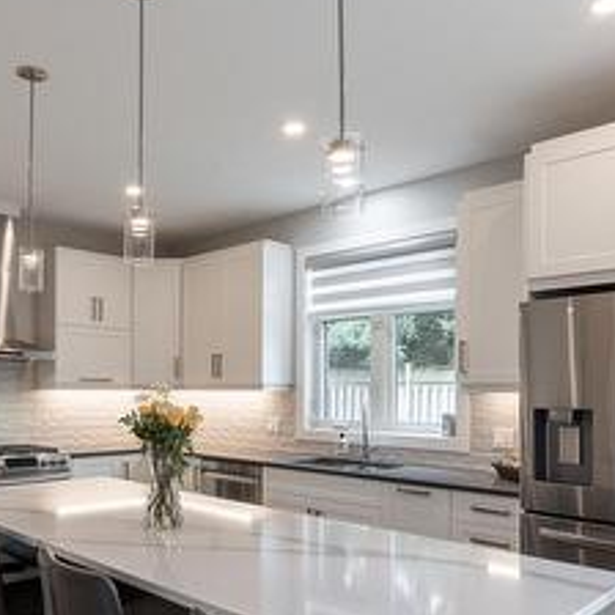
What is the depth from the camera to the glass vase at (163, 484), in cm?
237.3
